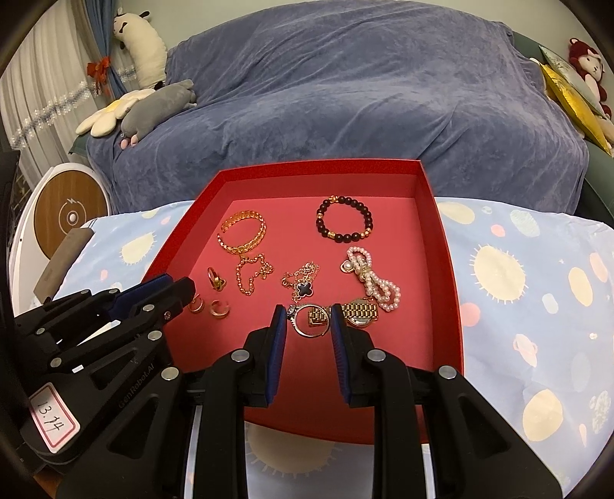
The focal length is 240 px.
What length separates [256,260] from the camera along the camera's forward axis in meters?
0.226

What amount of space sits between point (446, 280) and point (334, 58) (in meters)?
1.000

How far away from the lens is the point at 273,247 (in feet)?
0.775

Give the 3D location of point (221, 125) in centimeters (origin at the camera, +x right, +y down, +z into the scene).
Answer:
(-28.1, -40.7, 66.7)

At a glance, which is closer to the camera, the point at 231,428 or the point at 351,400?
the point at 231,428

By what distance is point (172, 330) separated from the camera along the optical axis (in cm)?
18.7

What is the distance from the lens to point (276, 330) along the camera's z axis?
9.6 cm

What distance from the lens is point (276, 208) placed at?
0.903 ft

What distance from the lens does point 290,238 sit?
0.784 feet

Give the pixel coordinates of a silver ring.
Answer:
[307,319]

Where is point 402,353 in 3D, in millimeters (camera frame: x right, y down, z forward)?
(67, 73, 145)

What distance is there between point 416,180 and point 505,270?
0.437 ft

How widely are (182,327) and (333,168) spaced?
0.726 ft

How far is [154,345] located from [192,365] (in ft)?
0.358

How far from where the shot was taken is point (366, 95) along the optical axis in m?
0.573

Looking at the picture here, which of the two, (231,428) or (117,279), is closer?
(231,428)

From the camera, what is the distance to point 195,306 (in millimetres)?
201

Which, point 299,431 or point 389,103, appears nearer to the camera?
point 299,431
